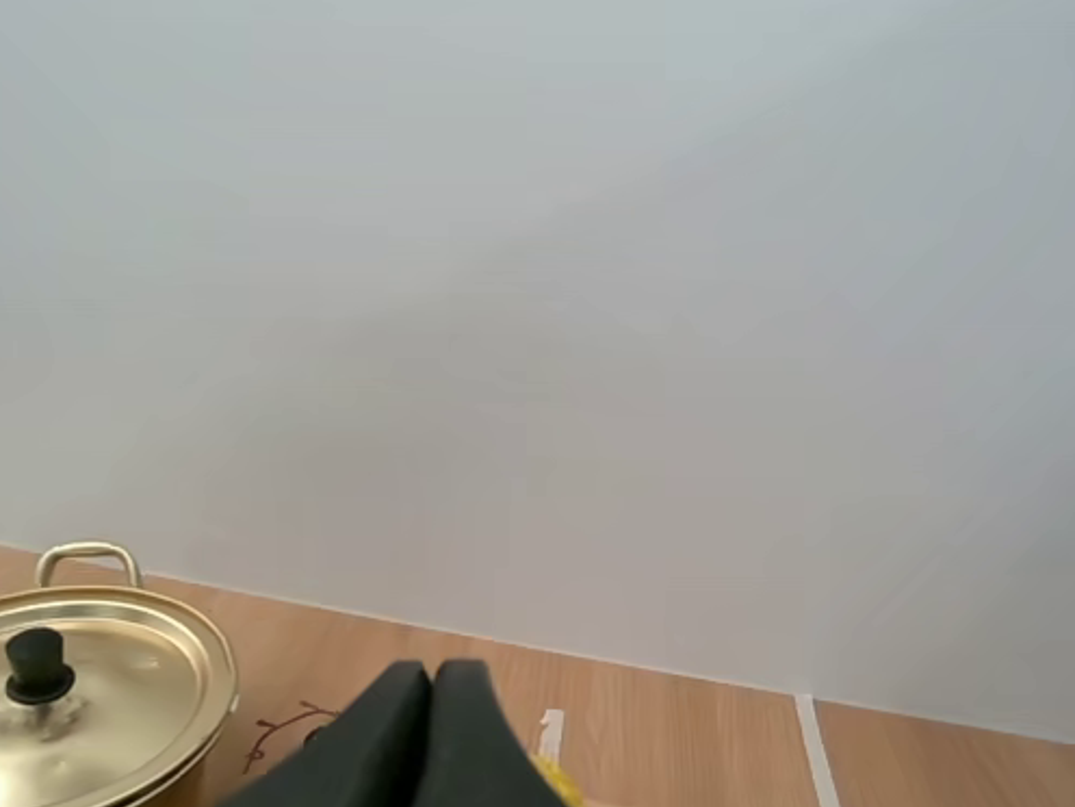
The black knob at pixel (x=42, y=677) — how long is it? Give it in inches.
1.3 in
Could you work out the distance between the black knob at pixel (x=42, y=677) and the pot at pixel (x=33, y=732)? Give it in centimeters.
2.4 cm
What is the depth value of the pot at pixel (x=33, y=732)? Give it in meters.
0.358 m
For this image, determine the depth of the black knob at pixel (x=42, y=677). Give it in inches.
14.6 in
